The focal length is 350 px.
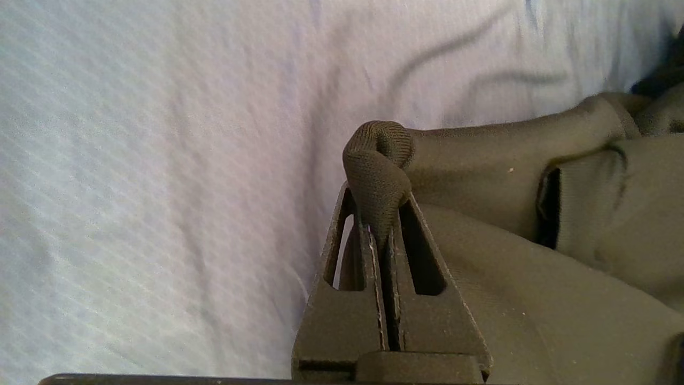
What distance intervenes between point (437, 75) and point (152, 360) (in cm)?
24.6

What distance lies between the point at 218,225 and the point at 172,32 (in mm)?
108

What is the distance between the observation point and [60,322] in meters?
0.170

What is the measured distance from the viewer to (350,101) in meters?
0.222

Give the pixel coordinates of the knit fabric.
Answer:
[379, 177]

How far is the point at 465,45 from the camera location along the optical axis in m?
0.262

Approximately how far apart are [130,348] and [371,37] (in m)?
0.228

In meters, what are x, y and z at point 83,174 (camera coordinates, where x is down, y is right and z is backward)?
(-0.012, -0.132, -0.177)

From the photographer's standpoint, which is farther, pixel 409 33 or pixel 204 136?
pixel 409 33

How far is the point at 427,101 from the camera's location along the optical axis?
0.244 meters

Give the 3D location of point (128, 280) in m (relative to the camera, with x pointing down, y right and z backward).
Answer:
(0.042, -0.109, -0.178)

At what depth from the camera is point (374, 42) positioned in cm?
23.2

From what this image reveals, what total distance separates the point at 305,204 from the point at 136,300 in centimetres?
10.0

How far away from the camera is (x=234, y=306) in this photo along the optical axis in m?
0.190

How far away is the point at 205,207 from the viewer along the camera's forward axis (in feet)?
0.622

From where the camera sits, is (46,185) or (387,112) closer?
(46,185)

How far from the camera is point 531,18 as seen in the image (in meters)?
0.286
